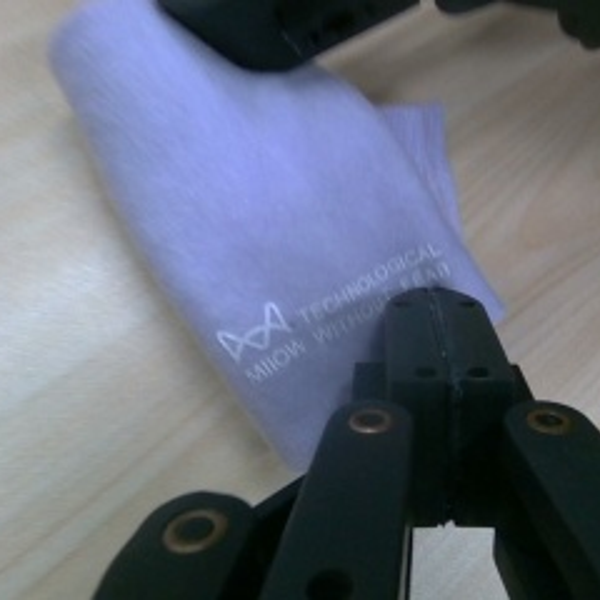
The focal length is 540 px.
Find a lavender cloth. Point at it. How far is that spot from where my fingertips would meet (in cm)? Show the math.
Where the fingertips would meet: at (423, 336), depth ≈ 11.4 cm
Lavender cloth: at (278, 183), depth ≈ 9.5 cm
Ahead = object depth − fingertip depth = 9.5 − 11.4 = -1.9 cm
Right of the fingertips ≈ -2.7 cm
Down from the fingertips ≈ -2.8 cm
Straight-line distance = √(ahead² + right² + down²) = √((-1.9)² + (-2.7)² + (-2.8)²) = 4.3 cm
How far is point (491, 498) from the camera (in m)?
0.074
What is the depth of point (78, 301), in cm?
10.3
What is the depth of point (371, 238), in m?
0.096
